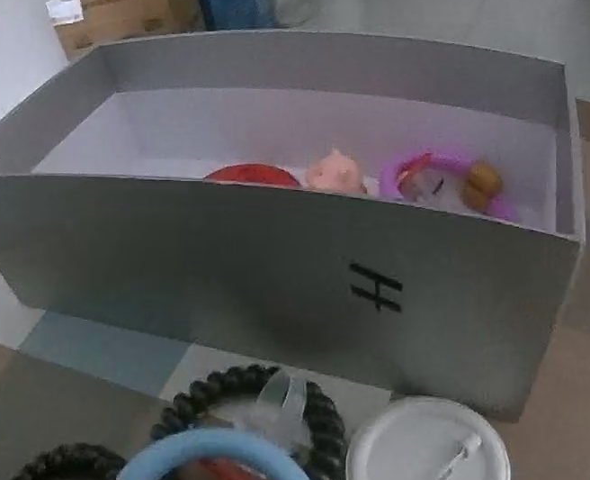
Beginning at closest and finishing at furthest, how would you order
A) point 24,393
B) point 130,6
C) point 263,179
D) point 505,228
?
point 505,228, point 24,393, point 263,179, point 130,6

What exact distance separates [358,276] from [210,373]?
0.176ft

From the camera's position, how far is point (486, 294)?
113 millimetres

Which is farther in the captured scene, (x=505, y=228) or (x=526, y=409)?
(x=526, y=409)

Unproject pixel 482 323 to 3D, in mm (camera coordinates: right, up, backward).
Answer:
(42, -17, -118)

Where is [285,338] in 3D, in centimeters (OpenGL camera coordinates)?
(-0.3, -2.7, -14.9)

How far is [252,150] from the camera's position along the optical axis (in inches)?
9.16

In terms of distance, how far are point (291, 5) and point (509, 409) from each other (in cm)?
156.5

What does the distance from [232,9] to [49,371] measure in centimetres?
125.1

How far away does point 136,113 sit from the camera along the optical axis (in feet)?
0.781

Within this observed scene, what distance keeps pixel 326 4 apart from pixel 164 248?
1.735 m

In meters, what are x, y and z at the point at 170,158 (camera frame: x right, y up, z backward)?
(-0.055, 0.039, -0.249)

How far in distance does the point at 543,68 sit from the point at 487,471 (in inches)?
4.96

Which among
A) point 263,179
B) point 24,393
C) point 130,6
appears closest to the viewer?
point 24,393

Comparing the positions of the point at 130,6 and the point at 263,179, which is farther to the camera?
the point at 130,6

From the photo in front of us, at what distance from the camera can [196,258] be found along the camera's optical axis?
14.0 cm

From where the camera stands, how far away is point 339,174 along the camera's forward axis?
0.190 metres

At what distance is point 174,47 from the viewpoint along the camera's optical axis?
0.692 feet

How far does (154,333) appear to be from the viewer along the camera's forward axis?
173 millimetres

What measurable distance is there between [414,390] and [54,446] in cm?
10.6

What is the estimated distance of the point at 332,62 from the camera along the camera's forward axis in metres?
0.195

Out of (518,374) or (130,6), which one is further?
(130,6)

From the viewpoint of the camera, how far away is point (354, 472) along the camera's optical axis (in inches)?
4.98
